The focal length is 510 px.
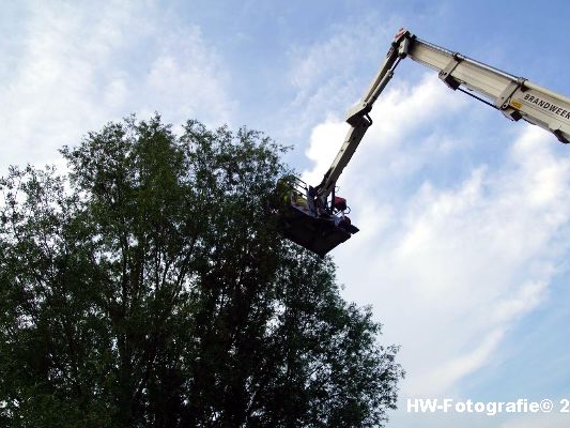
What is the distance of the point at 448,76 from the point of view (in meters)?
14.0

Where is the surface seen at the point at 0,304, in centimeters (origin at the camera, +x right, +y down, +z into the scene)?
(-938, 298, 1704)

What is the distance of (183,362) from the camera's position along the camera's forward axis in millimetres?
18507

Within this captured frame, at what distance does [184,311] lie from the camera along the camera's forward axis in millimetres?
17423

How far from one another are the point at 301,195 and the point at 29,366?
35.4 feet

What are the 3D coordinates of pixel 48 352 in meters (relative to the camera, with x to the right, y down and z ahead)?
(-7.97, 4.68, 17.40)

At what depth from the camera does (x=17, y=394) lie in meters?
15.2

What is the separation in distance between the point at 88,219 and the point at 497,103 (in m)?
13.9

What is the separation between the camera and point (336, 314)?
2327 cm

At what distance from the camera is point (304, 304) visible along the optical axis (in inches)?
916

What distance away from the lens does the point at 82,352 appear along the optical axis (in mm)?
17262

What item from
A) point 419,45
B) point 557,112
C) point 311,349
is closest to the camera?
point 557,112

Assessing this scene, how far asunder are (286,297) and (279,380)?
3555mm

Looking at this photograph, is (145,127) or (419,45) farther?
(145,127)

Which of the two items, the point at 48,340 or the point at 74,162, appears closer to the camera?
the point at 48,340

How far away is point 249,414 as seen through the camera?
21.3m

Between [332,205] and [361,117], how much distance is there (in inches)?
131

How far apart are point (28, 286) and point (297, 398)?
36.6ft

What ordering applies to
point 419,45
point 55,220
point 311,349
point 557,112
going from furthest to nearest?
point 311,349, point 55,220, point 419,45, point 557,112

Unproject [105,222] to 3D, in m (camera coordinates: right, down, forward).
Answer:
(-6.39, 0.29, 18.29)

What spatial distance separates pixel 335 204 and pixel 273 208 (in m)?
3.58

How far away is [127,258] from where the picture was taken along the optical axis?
1905 cm

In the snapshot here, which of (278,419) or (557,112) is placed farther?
(278,419)
